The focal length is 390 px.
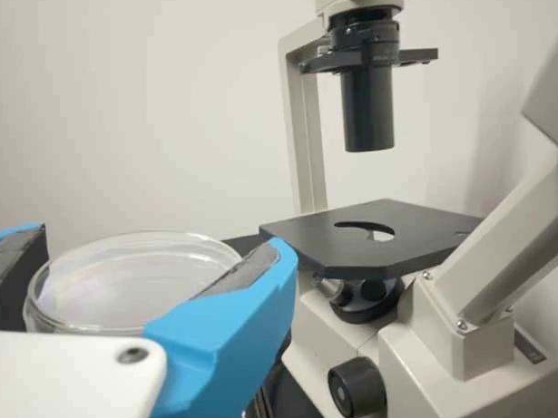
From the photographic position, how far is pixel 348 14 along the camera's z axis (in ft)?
1.10

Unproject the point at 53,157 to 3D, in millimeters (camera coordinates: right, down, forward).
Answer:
(-641, -147, 1136)

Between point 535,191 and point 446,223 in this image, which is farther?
point 446,223

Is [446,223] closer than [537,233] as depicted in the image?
No

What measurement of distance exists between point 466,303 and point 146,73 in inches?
40.09

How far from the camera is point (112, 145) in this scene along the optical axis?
112.6cm

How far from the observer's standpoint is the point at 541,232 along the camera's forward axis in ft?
0.72

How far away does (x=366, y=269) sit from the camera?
31.8 cm

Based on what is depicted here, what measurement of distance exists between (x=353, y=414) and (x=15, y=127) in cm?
118.8

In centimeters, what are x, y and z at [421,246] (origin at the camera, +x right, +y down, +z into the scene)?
(12.5, 3.3, 34.9)

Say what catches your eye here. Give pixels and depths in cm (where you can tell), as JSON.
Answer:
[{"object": "petri dish", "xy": [132, 279]}, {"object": "stage", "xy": [423, 239], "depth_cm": 36.6}, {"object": "condenser", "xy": [367, 94], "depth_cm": 36.9}]

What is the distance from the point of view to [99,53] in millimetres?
1057

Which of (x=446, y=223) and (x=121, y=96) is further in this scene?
(x=121, y=96)

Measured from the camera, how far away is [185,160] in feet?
3.71

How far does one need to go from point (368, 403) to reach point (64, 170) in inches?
43.33

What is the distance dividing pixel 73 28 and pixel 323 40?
0.88 m

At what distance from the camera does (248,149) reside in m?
1.11

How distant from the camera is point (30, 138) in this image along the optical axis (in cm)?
112.4
